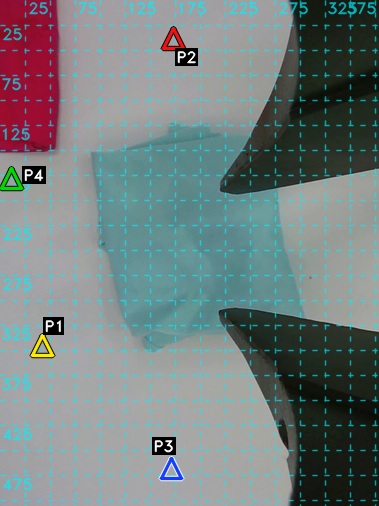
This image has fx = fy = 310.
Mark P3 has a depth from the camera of 16.6 inches.
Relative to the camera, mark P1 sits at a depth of 16.2 inches.
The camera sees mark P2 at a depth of 13.3 inches.
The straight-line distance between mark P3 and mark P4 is 17.0 inches.
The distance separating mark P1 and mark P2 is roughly 16.0 inches.
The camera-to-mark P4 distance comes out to 14.9 inches.
